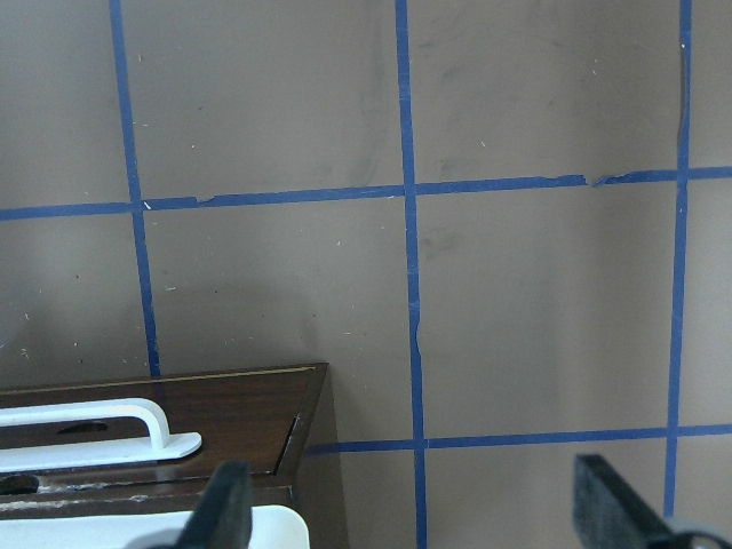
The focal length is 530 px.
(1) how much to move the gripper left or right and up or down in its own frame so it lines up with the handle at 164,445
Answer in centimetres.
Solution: 14.1 cm to the left / 6.6 cm down.
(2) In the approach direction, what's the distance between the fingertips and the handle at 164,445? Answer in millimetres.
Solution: 165 mm.
